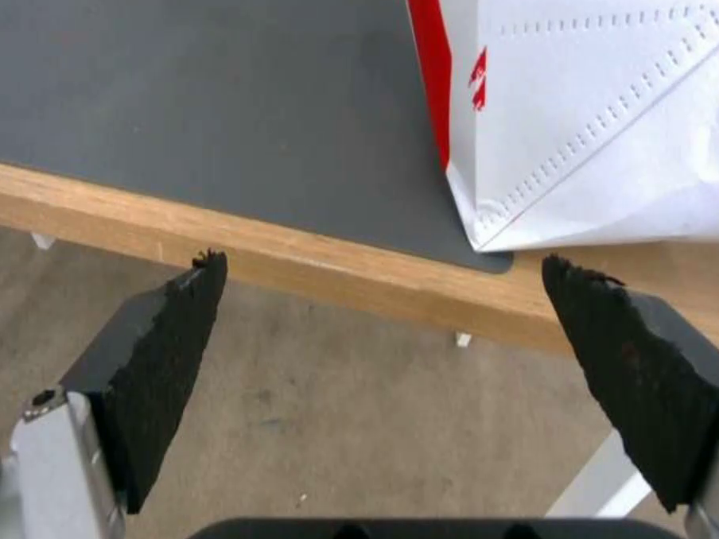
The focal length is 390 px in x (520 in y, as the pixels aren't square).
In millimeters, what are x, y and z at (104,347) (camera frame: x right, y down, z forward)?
(-51, 12, 77)

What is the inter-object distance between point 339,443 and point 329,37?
801mm

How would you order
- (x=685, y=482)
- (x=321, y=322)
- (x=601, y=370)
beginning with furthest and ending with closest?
(x=321, y=322)
(x=601, y=370)
(x=685, y=482)

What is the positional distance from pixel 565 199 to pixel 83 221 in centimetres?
27.6

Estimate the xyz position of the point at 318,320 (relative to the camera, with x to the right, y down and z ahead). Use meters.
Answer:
(-0.128, 0.120, 1.201)

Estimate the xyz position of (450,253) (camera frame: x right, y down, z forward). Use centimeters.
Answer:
(5.8, -0.8, 24.7)

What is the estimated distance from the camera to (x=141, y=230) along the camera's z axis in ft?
0.725

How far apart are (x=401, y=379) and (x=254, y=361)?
423 mm

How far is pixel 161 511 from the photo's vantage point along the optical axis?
0.847 meters

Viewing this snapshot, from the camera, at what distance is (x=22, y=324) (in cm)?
103.2

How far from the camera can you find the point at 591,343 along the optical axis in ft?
0.341

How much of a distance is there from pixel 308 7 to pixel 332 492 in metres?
0.803

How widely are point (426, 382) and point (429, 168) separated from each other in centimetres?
92.3

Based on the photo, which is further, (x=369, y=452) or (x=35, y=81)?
(x=369, y=452)

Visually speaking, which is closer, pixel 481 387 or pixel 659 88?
pixel 659 88

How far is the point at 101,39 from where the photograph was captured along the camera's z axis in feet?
1.080

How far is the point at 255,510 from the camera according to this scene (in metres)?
0.879

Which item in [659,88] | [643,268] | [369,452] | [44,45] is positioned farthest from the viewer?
[369,452]

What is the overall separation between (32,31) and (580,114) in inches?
16.41

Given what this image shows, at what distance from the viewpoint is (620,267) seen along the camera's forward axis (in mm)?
243

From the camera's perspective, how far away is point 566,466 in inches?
42.46

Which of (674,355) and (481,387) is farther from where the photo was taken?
(481,387)

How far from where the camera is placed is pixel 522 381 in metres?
1.211
